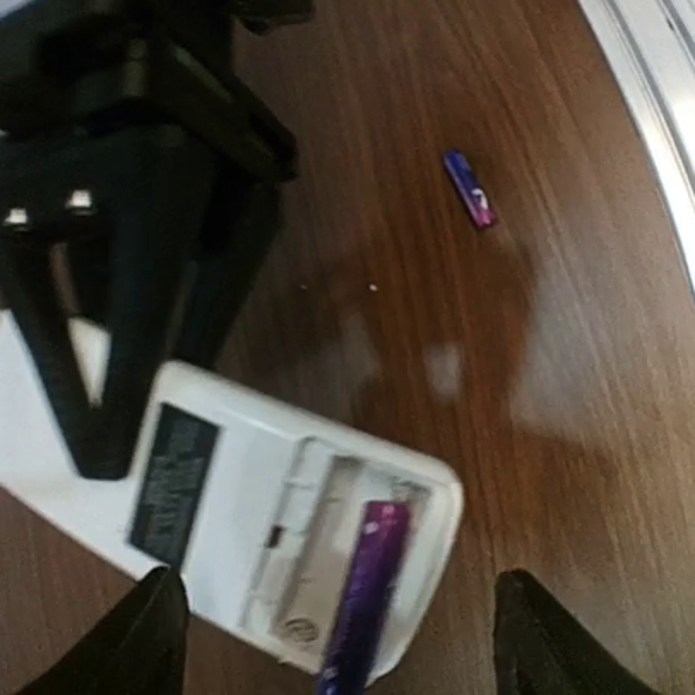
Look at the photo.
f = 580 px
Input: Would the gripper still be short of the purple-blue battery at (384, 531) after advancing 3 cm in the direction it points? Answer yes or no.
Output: no
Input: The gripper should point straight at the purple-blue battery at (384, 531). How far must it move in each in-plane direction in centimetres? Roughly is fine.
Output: right by 1 cm and up by 0 cm
